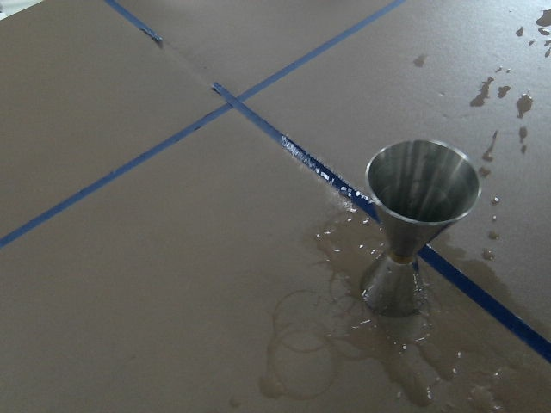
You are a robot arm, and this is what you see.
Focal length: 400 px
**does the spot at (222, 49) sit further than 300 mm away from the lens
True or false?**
True.

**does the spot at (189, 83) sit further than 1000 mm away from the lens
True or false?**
False.

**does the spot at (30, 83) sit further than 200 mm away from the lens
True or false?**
True.

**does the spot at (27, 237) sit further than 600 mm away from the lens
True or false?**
False.

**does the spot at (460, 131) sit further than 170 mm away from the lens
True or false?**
True.

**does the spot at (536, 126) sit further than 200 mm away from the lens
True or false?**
True.

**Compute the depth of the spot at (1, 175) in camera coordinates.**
Approx. 380 mm.

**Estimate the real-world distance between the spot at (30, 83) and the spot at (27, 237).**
Approx. 227 mm.

